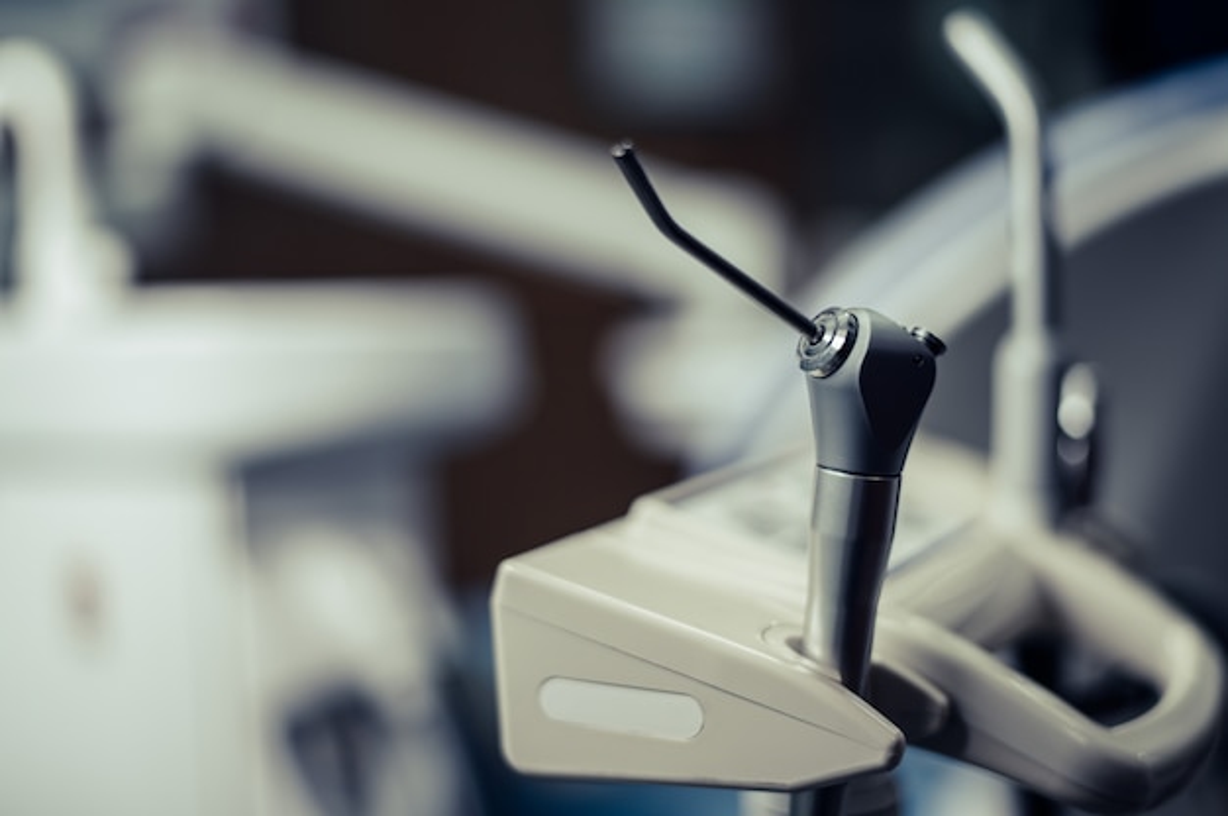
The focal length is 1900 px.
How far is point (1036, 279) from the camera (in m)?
0.61
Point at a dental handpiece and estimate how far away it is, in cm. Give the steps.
Pixel: (844, 440)
Edges: (628, 142), (864, 691)
Apparent span = √((864 − 628)² + (691 − 142)²) = 598 px
Physical span ≈ 14.3 cm
Depth = focal length × physical span / apparent span = 1900 × 14.3 / 598 = 45.4 cm
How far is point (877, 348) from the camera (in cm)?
44.3
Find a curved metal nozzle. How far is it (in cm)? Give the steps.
Pixel: (699, 248)
Edges: (611, 153), (817, 338)
Apparent span = √((817 − 611)² + (338 − 153)²) = 277 px
Physical span ≈ 6.4 cm
Depth = focal length × physical span / apparent span = 1900 × 6.4 / 277 = 43.9 cm
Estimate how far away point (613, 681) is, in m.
0.48
